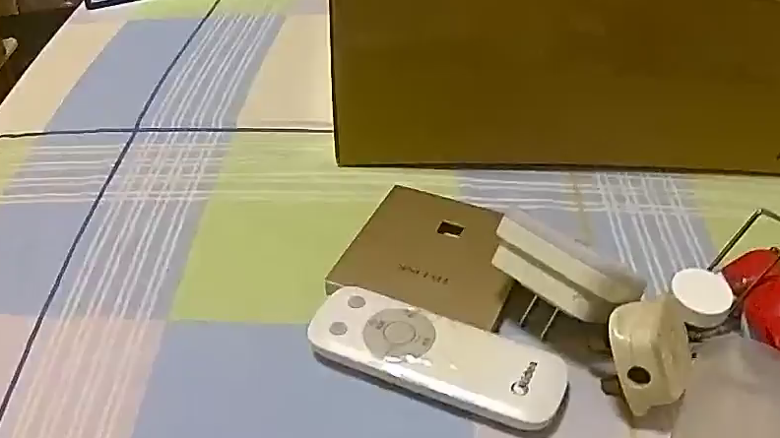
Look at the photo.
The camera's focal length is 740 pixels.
After setting the jaws for the cardboard box at (516, 22) and then reaching for the white remote, is the jaw gap too wide or too narrow?
=> Too wide.
True or false: the cardboard box at (516, 22) is not smaller than the white remote in real life?
=> True.
If objects were handed over in order from the top of the image to the bottom, which of the white remote or the white adapter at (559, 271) would be handed over last?
=> The white remote.
Scanning this photo from bottom to top, which of the white remote or the white adapter do you reach last?
=> The white adapter.
